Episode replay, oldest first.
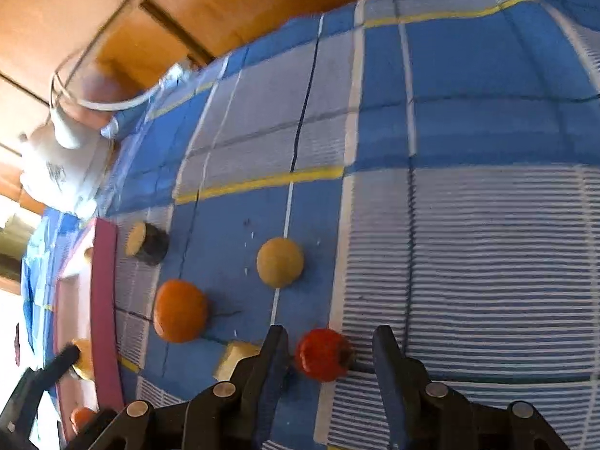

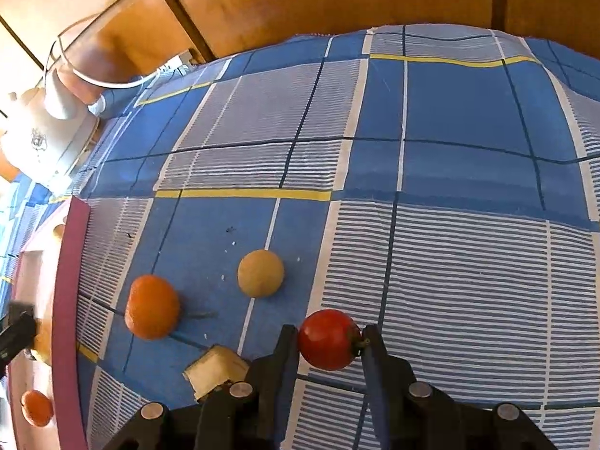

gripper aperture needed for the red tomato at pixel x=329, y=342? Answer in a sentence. It's about 24 mm across.
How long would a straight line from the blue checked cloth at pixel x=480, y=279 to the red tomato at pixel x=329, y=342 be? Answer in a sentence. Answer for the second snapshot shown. That's roughly 89 mm.
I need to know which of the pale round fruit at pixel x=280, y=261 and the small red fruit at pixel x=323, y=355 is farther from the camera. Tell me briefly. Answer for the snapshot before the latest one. the pale round fruit
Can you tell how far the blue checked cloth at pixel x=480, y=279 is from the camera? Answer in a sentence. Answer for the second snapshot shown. The depth is 141 mm.
